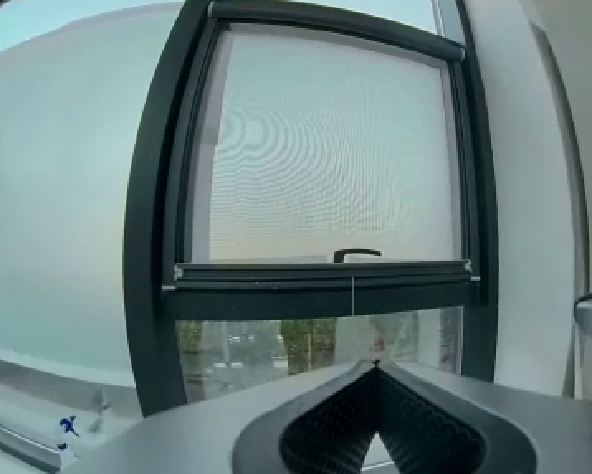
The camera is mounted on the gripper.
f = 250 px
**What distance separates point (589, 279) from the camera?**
26.4 cm

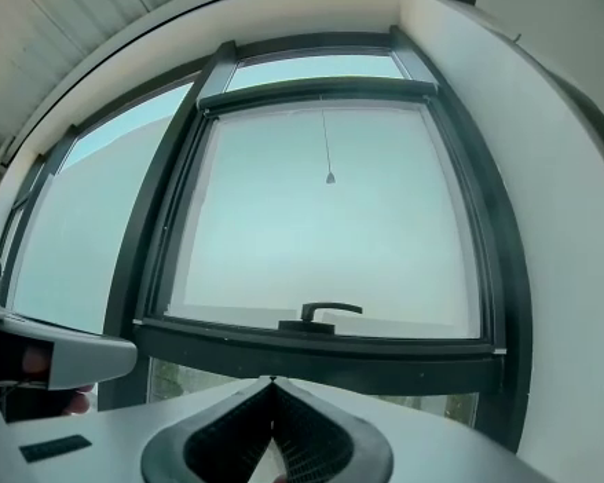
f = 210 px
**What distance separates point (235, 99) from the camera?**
65.8 cm

